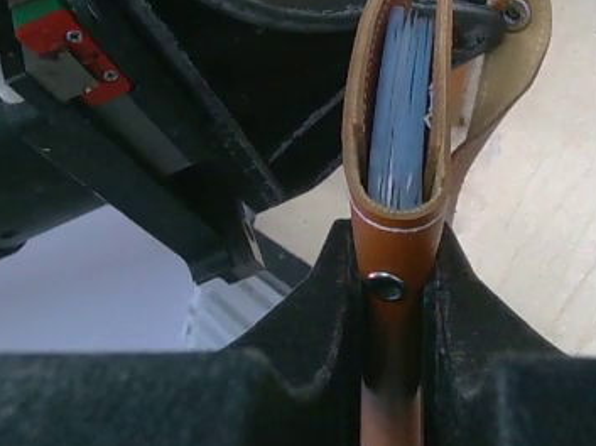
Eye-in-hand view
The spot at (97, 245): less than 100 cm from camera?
yes
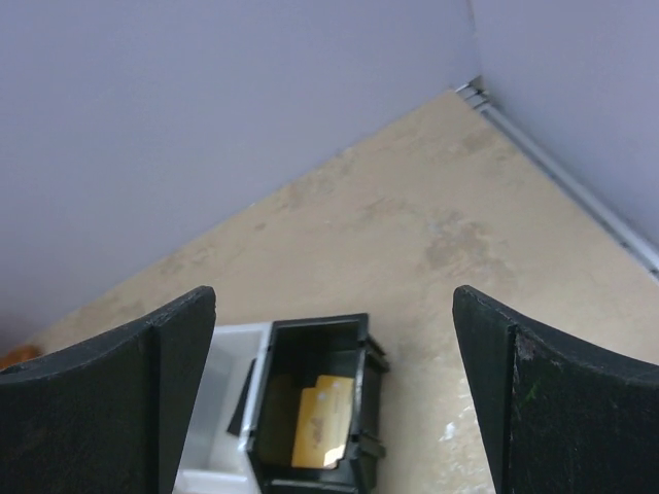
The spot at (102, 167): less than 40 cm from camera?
no
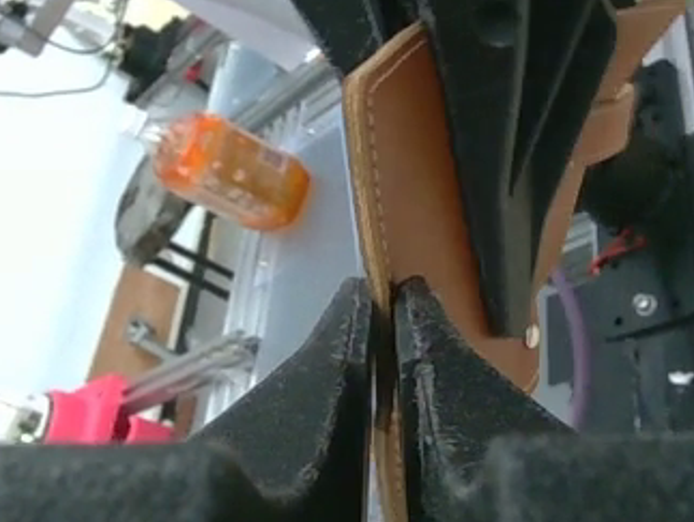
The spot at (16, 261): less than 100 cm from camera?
no
